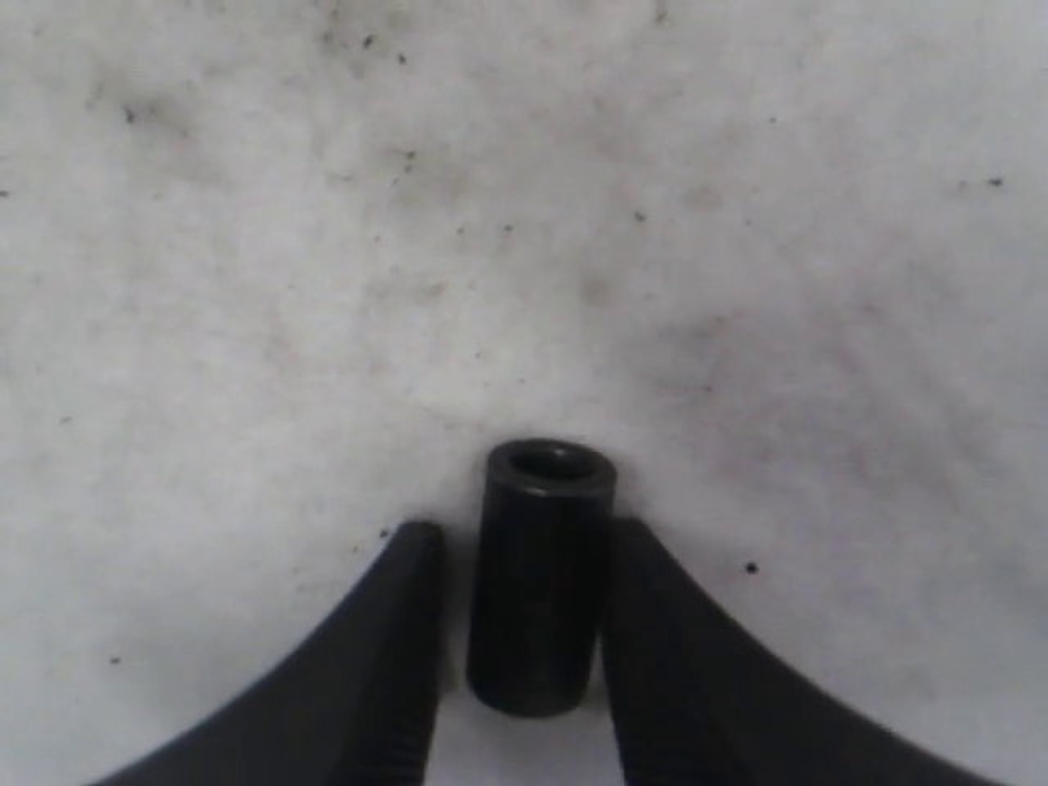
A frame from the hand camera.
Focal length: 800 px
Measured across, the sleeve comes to 2cm.
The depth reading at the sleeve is 10cm.
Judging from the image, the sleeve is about 4cm long.
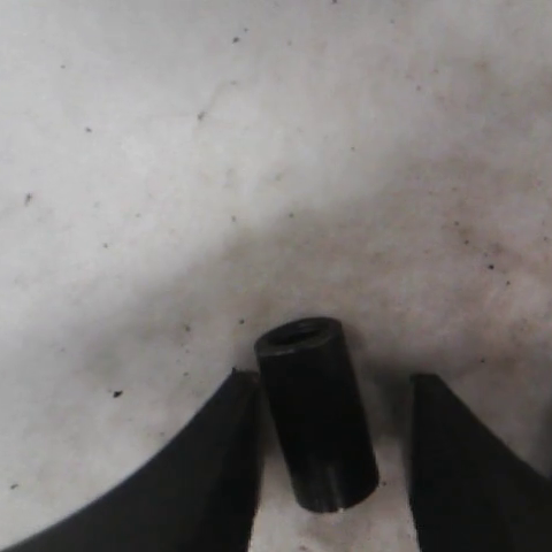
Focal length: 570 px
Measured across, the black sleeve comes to 2cm.
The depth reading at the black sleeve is 10cm.
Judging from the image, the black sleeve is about 4cm long.
